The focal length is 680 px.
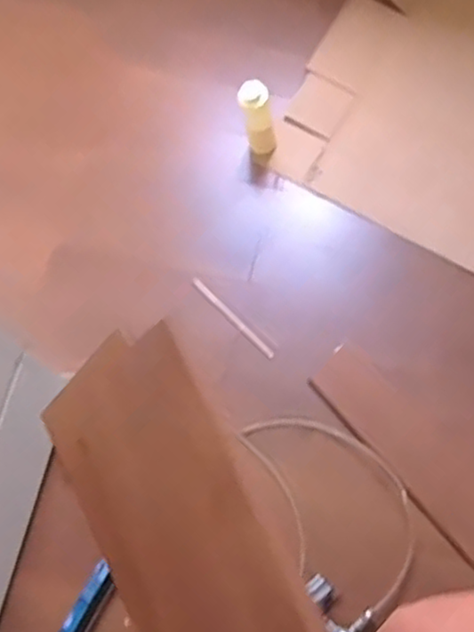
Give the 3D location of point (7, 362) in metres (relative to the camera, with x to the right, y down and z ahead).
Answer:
(-0.379, 0.080, 1.174)

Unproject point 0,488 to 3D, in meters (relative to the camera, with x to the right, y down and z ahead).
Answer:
(-0.466, 0.345, 1.381)

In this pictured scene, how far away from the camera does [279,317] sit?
1.561m

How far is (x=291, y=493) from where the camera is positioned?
4.658 feet

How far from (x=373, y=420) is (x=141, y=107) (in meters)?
0.950

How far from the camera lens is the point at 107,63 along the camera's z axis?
1744 millimetres

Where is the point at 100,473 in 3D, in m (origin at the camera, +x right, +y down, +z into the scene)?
(-0.106, 0.124, 0.540)

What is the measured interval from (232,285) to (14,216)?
22.08 inches

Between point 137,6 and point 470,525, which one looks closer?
point 470,525

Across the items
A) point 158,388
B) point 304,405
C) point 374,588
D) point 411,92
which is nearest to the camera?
point 158,388

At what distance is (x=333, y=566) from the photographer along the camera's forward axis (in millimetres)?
1359

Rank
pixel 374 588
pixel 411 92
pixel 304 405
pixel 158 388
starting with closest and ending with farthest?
pixel 158 388 → pixel 374 588 → pixel 304 405 → pixel 411 92

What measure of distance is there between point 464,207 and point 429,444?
22.23 inches

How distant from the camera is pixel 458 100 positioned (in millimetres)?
1665

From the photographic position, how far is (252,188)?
66.52 inches

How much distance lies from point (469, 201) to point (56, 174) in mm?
994

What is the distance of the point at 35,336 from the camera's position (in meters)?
1.644

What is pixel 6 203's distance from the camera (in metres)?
1.725

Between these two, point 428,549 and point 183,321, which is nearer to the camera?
point 428,549

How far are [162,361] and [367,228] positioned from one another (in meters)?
1.169

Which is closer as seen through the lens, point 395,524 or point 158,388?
point 158,388

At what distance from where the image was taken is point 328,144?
1682mm

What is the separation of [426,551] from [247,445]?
17.08 inches
